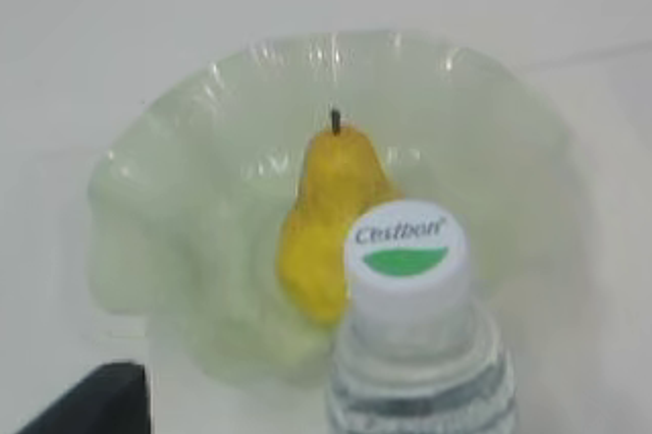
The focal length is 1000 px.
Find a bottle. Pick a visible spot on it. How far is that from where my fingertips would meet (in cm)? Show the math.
Where the fingertips would meet: at (426, 433), depth ≈ 12.0 cm
Bottle: at (420, 426), depth ≈ 27.9 cm
Forward = object depth - fingertip depth = 27.9 - 12.0 = 15.9 cm
Right of the fingertips ≈ 0.1 cm
Down from the fingertips ≈ 4.0 cm
Distance = √(forward² + right² + down²) = √(15.9² + 0.1² + 4.0²) = 16.4 cm
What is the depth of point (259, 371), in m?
0.41
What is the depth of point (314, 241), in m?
0.41
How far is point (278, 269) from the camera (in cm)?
43.0
